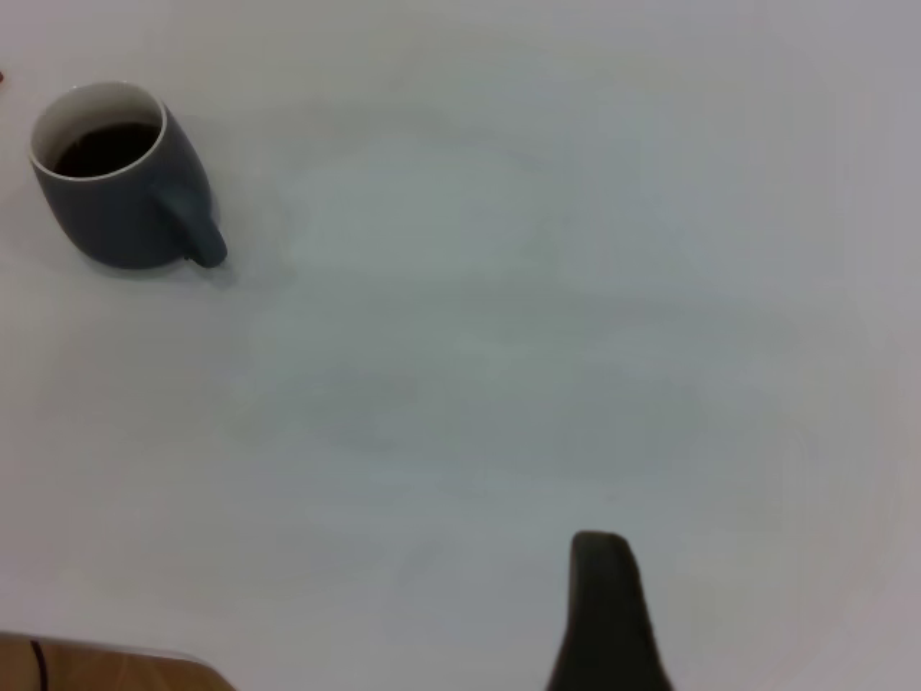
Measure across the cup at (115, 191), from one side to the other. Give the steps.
Real size ≈ 9.4 cm
Opposite edges: (58, 220), (194, 152)
Size in pixels = √((194 - 58)² + (220 - 152)²) = 152 px
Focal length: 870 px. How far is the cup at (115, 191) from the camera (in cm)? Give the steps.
Depth = focal length · real size / size in pixels = 870 · 9.4 / 152 = 53.8 cm
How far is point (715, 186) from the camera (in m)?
0.629
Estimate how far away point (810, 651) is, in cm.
47.2
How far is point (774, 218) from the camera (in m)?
0.616
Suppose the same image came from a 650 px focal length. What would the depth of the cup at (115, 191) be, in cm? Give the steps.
Depth = focal length · real size / size in pixels = 650 · 9.4 / 152 = 40.2 cm
